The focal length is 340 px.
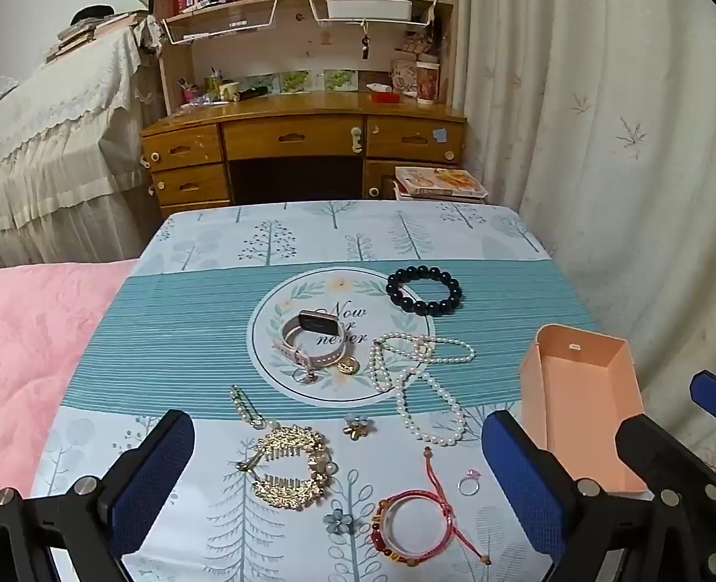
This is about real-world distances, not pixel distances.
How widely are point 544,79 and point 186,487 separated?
962 millimetres

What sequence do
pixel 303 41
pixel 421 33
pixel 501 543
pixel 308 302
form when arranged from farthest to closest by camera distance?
pixel 303 41, pixel 421 33, pixel 308 302, pixel 501 543

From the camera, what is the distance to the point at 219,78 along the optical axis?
127.4 cm

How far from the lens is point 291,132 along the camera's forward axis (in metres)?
1.055

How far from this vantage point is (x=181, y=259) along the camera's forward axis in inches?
18.23

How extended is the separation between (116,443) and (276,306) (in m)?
0.238

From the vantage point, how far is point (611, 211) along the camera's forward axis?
42.5cm

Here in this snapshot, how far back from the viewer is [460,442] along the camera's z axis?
10.51 inches

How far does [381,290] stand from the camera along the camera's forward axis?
1.369 ft

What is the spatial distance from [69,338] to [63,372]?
84 millimetres

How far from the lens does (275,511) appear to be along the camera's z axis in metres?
0.217

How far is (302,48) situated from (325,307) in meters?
1.459

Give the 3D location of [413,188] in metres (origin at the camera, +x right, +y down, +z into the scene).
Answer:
(0.154, -0.283, 0.903)

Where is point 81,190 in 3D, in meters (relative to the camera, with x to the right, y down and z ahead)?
(-1.094, -0.435, 0.989)

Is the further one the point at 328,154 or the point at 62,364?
the point at 328,154

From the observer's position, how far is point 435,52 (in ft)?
3.916

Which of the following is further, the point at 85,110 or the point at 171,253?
the point at 85,110
